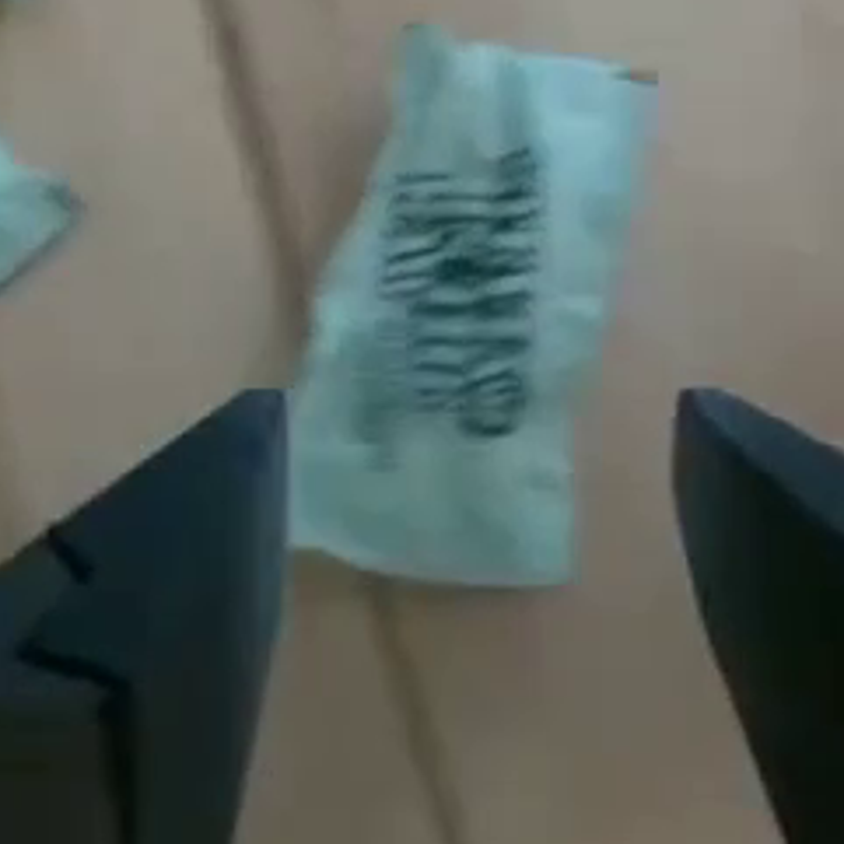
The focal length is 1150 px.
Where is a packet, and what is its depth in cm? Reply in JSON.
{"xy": [471, 267], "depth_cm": 12.4}
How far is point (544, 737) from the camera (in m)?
0.12
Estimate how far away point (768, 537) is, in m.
0.09
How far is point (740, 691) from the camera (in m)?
0.09
